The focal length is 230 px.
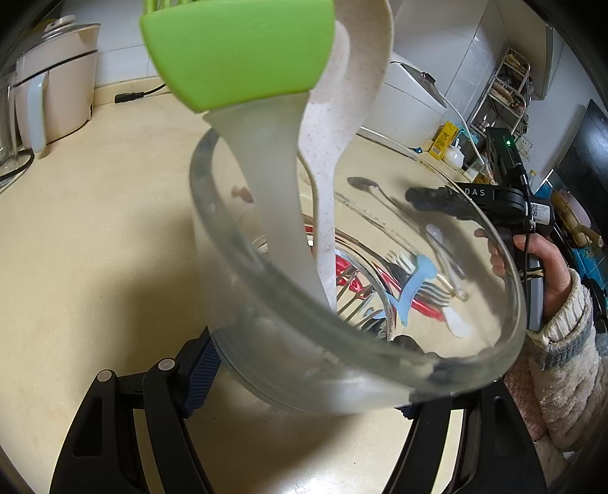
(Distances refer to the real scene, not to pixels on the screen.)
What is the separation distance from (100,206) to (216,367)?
17.1 centimetres

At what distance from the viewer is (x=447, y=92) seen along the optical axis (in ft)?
1.389

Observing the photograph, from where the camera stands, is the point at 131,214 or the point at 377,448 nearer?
the point at 377,448

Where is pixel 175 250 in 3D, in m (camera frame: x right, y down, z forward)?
(-0.084, -0.004, 0.145)

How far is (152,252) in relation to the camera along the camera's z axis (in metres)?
0.137

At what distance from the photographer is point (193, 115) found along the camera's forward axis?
299 millimetres

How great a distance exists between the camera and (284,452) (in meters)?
0.086

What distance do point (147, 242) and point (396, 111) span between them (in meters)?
0.448

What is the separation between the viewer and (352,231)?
0.206 meters

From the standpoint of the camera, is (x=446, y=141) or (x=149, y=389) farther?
(x=446, y=141)

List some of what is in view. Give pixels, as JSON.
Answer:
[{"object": "green-headed silicone spatula", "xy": [243, 57]}, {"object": "clear glass jar", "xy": [353, 311]}, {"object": "speckled white rice paddle", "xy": [342, 125]}]

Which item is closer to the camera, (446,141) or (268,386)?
(268,386)

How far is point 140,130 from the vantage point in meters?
0.236

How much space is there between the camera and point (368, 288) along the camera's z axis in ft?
0.562

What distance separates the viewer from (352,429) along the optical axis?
101 millimetres

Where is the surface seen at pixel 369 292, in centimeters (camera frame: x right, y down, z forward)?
(5.4, 2.7, 16.9)

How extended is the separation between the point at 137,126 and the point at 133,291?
28.2 centimetres

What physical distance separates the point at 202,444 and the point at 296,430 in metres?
0.048
